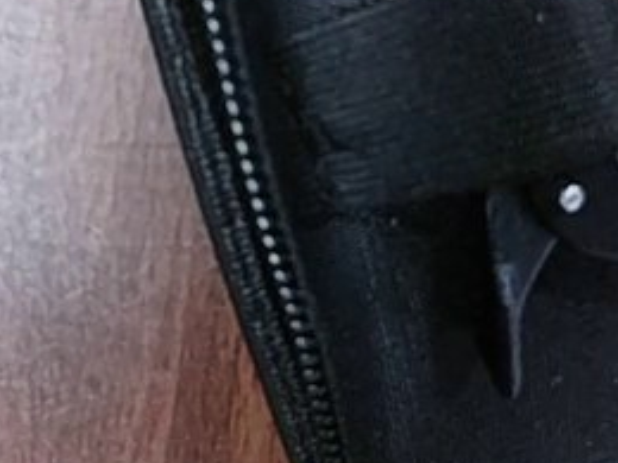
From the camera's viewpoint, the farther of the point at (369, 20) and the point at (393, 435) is the point at (393, 435).
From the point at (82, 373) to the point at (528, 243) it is 5cm.
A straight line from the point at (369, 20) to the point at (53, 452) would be 6cm long.
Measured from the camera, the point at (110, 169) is 8cm away.
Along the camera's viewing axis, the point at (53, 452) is 9cm out.
